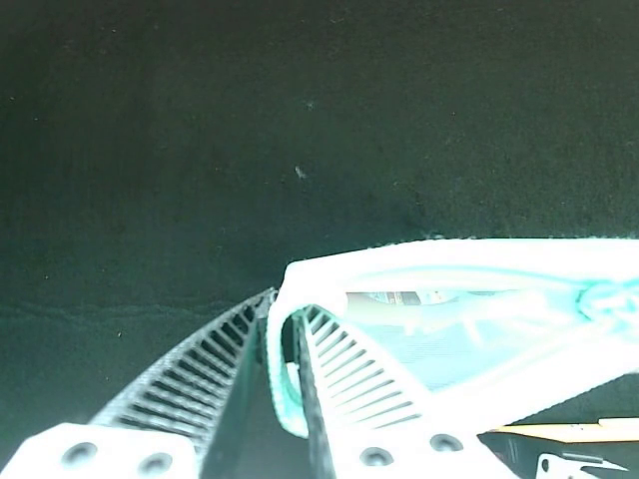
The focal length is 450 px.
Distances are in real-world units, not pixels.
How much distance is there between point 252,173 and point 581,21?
202 mm

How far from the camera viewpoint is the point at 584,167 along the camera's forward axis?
0.246 metres

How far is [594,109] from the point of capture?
24.8 cm

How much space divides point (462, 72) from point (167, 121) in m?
0.171

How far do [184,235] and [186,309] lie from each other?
42 mm

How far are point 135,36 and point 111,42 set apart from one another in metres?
0.014

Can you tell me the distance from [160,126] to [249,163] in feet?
0.184

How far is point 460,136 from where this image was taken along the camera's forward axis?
254mm

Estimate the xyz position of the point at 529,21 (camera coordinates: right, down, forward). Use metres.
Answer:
(0.118, -0.120, 0.254)

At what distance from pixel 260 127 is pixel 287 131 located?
1.6 centimetres

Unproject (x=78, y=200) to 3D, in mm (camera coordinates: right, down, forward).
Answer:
(-138, -20, 260)

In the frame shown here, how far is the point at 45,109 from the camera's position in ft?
0.860

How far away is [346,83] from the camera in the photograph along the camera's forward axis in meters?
0.259

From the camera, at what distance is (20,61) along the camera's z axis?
26.2cm

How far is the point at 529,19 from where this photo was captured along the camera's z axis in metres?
0.254

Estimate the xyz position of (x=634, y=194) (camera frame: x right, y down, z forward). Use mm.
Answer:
(169, -22, 243)

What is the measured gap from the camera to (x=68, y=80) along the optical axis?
26.3 centimetres

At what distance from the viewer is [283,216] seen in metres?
0.255
